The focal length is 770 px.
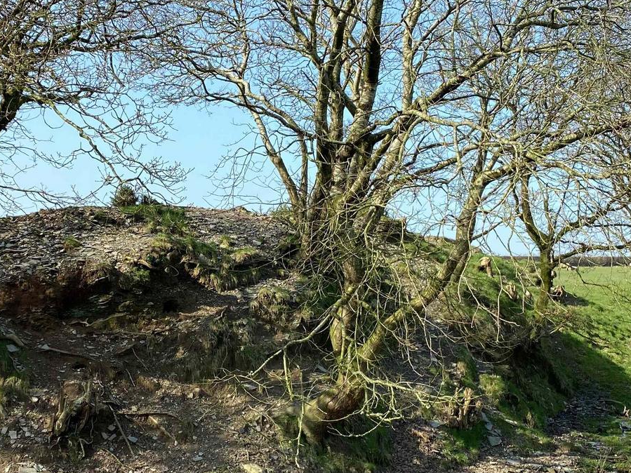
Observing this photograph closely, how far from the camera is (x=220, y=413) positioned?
1255cm

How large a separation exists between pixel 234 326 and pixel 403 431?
3597mm

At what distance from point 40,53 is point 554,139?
266 inches

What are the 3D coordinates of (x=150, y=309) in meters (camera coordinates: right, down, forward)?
(-3.05, 1.34, 13.84)

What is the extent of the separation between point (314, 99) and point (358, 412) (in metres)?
5.57

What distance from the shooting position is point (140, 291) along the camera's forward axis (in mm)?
13983

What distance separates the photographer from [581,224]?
848 cm

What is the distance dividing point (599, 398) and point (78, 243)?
1313 cm

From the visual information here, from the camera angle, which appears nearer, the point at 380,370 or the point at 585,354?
the point at 380,370

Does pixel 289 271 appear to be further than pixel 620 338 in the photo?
No

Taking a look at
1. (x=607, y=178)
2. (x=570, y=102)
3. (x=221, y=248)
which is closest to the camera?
(x=607, y=178)

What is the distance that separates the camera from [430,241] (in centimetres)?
1319

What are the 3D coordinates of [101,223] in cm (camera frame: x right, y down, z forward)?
(-451, -27, 1574)

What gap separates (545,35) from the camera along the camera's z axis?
13.2m

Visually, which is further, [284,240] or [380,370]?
[284,240]

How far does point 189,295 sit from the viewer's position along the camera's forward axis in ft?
47.3

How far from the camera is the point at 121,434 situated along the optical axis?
11.4m

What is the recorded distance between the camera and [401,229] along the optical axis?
34.7 ft

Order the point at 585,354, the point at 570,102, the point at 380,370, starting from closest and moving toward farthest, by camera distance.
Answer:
the point at 570,102, the point at 380,370, the point at 585,354

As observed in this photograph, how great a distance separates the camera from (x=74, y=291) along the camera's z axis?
1364 cm

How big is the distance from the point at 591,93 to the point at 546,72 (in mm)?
727

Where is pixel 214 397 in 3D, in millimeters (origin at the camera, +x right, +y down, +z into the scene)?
(-1729, 2746, 12822)

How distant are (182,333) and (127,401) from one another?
1.72 metres
